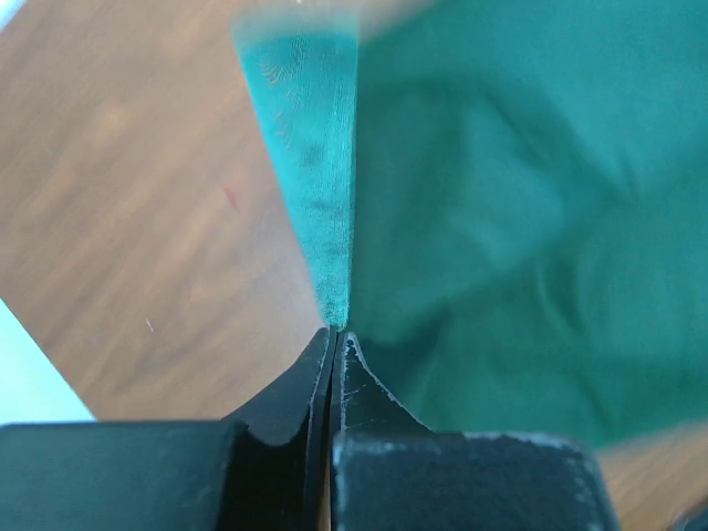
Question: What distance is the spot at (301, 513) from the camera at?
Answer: 6.0 centimetres

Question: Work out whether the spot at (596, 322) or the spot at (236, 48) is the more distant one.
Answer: the spot at (236, 48)

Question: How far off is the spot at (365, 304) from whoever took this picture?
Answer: 32.7 centimetres

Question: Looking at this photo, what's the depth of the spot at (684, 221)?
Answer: 29.5 centimetres

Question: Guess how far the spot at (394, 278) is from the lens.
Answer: 32.5 centimetres

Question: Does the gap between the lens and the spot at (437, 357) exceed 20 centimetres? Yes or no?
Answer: yes

